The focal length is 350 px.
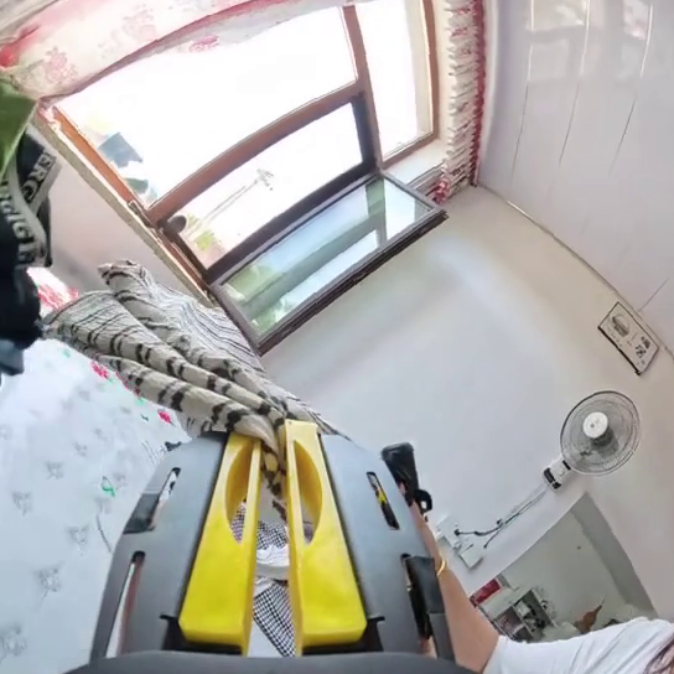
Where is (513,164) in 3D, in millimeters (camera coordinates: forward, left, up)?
(2064, -1159, 1162)

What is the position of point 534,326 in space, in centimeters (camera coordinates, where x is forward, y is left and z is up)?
(192.3, -115.6, 10.9)

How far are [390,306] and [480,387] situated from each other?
0.682 meters

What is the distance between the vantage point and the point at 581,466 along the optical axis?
142.5 cm

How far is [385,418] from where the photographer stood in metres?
1.831

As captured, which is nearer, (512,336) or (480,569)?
(480,569)

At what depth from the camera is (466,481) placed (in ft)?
5.325

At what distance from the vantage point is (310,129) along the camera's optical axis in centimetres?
194.1

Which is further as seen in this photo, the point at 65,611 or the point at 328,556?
the point at 65,611

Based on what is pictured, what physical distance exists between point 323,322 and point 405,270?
61.2cm

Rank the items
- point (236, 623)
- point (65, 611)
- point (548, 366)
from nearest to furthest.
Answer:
point (236, 623)
point (65, 611)
point (548, 366)

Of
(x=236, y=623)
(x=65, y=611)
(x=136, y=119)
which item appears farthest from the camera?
(x=136, y=119)

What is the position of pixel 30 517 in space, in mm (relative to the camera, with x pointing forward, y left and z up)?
(325, 441, -237)

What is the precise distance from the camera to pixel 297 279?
2.135 m

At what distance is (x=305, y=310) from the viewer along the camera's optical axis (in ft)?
6.261

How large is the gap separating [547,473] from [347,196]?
1993 mm

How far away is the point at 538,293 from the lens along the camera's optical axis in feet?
6.605

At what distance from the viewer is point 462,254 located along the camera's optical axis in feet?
7.240

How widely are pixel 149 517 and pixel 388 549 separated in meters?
0.058

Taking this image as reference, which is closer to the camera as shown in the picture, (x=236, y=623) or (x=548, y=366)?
(x=236, y=623)

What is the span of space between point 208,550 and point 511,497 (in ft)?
6.201

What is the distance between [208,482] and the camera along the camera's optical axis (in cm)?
8.2

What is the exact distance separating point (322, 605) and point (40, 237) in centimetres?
34.2
